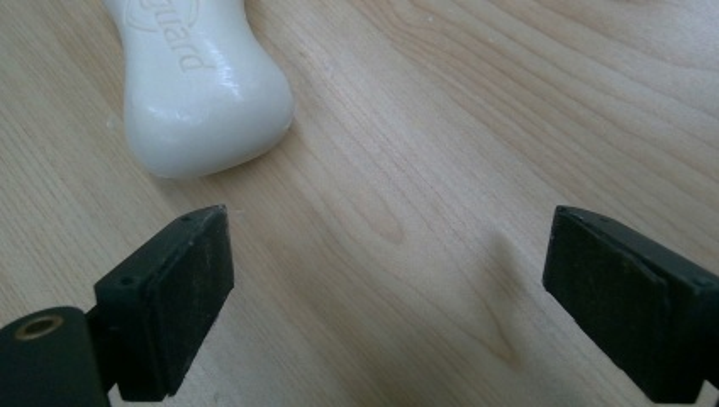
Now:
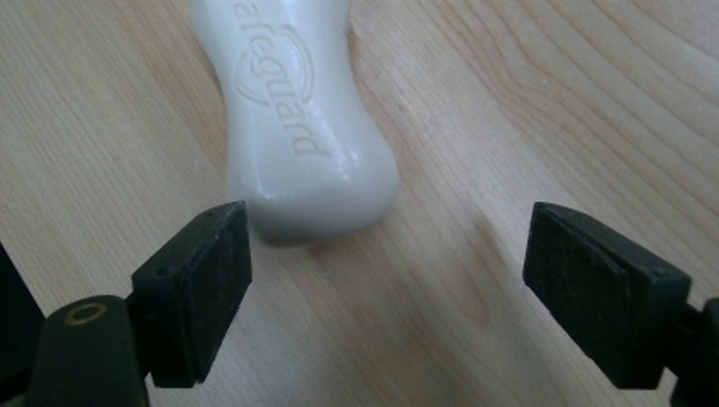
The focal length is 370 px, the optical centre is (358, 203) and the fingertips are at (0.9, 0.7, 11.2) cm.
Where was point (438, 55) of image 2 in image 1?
[332, 7]
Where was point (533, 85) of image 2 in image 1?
[420, 23]
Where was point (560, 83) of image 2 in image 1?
[444, 19]
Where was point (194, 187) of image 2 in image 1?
[106, 146]
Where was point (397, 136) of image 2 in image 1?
[300, 78]
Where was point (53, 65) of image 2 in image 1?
out of view
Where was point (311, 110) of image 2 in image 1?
[196, 31]
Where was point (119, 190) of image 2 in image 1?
[29, 158]
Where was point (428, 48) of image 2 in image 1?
[323, 3]
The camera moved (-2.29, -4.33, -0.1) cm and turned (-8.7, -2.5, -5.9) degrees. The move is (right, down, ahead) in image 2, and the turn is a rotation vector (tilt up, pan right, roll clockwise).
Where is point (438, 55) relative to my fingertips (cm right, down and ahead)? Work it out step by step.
Same point in image 1: (332, 7)
Lens distortion: small
Without the rotation = (332, 7) rotated by (8.7, 2.5, 5.9) degrees = (372, -73)
Shift in y = -73 − 55 = -128 px
Pixels from centre = -73 − 203 = -276 px
Depth = (focal length × move down − pixels from centre × move ahead) / shift = (370 × (-4.33) − (-276) × (-0.1)) / (-128) = (-1602.1 − 27.6) / (-128) = -1629.7 / (-128) = 12.7 cm
Right of the camera = (x − centre x) × depth / focal length = (438 − 358) × 12.7 / 370 = 2.7 cm
Down from the camera = (y − centre y) × depth / focal length = (55 − 203) × 12.7 / 370 = -5.1 cm
From the fingertips = (right, down, depth) − fingertips = (2.7, -5.1, 12.7) − (0.9, 0.7, 11.2) = (1.8, -5.8, 1.5) cm
Between the fingers? no
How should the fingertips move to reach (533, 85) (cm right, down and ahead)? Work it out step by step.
Same point in image 1: (420, 23)
Lens distortion: small
Without the rotation = (420, 23) rotated by (8.7, 2.5, 5.9) degrees = (466, -46)
Shift in y = -46 − 85 = -131 px
Pixels from centre = -46 − 203 = -249 px
Depth = (focal length × move down − pixels from centre × move ahead) / shift = (370 × (-4.33) − (-249) × (-0.1)) / (-131) = (-1602.1 − 24.9) / (-131) = -1627 / (-131) = 12.4 cm
Right of the camera = (x − centre x) × depth / focal length = (533 − 358) × 12.4 / 370 = 5.9 cm
Down from the camera = (y − centre y) × depth / focal length = (85 − 203) × 12.4 / 370 = -4.0 cm
From the fingertips = (right, down, depth) − fingertips = (5.9, -4.0, 12.4) − (0.9, 0.7, 11.2) = (5.0, -4.7, 1.2) cm
Between the fingers? no
